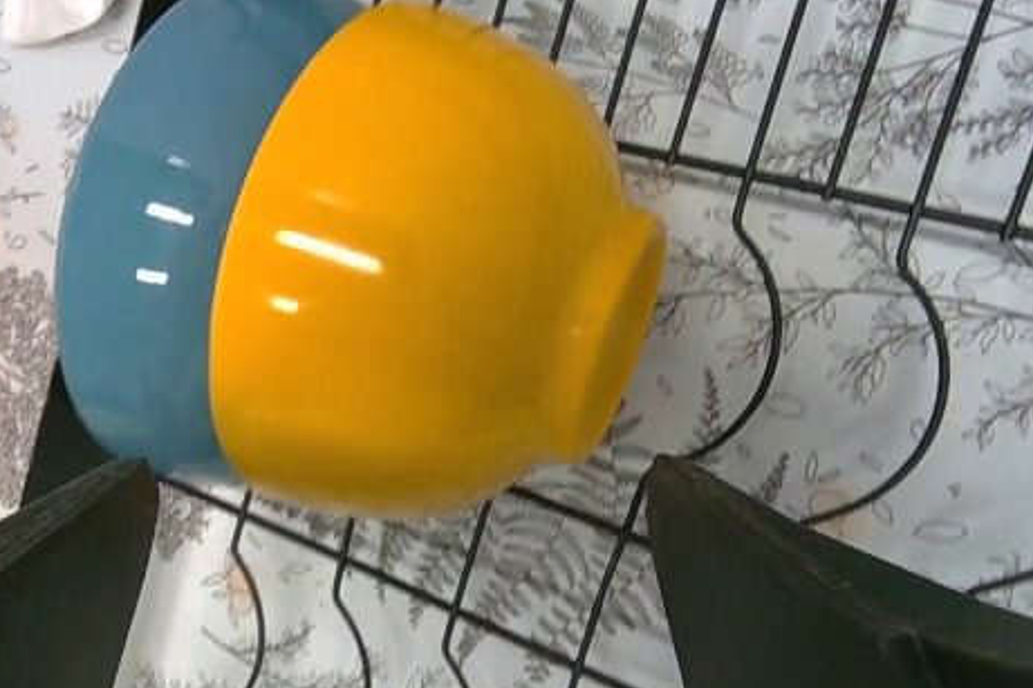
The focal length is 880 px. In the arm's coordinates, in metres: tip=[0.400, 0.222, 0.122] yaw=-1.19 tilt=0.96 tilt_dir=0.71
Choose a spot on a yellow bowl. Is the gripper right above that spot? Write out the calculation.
Yellow bowl: at (438, 283)
Spot straight below the gripper: (410, 476)
Gap right in the image ~ 0.009 m
Gap up in the image ~ 0.032 m
Image right, in the arm's axes = (cos(yaw), sin(yaw)) = (cos(-1.19), sin(-1.19)) = (0.372, -0.928)
Image up, in the arm's axes = (-sin(yaw), cos(yaw)) = (0.928, 0.372)
Move = gap right * image right + gap up * image up = 0.009 * (0.372, -0.928) + 0.032 * (0.928, 0.372) = (0.033, 0.004) m
Target = tip + move = (0.400, 0.222) + (0.033, 0.004) = (0.433, 0.226) m
Distance to move = sqrt(0.033**2 + 0.004**2) = 0.033 m
Lined up (within 0.02 m)? 0.033 >= 0.02, so no
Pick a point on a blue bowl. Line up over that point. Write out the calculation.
Blue bowl: at (198, 88)
Spot straight below the gripper: (410, 476)
Gap right in the image ~ -0.032 m
Gap up in the image ~ 0.067 m
Image right, in the arm's axes = (cos(yaw), sin(yaw)) = (cos(-1.19), sin(-1.19)) = (0.372, -0.928)
Image up, in the arm's axes = (-sin(yaw), cos(yaw)) = (0.928, 0.372)
Move = gap right * image right + gap up * image up = -0.032 * (0.372, -0.928) + 0.067 * (0.928, 0.372) = (0.050, 0.055) m
Target = tip + move = (0.400, 0.222) + (0.050, 0.055) = (0.450, 0.277) m
Distance to move = sqrt(0.050**2 + 0.055**2) = 0.074 m
Lined up before the move (within 0.02 m)? 0.074 >= 0.02, so no
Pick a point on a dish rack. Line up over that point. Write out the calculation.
Dish rack: at (836, 30)
Spot straight below the gripper: (410, 476)
Gap right in the image ~ 0.070 m
Gap up in the image ~ 0.102 m
Image right, in the arm's axes = (cos(yaw), sin(yaw)) = (cos(-1.19), sin(-1.19)) = (0.372, -0.928)
Image up, in the arm's axes = (-sin(yaw), cos(yaw)) = (0.928, 0.372)
Move = gap right * image right + gap up * image up = 0.070 * (0.372, -0.928) + 0.102 * (0.928, 0.372) = (0.121, -0.027) m
Target = tip + move = (0.400, 0.222) + (0.121, -0.027) = (0.521, 0.195) m
Distance to move = sqrt(0.121**2 + (-0.027)**2) = 0.124 m
Lined up before the move (within 0.02 m)? 0.124 >= 0.02, so no
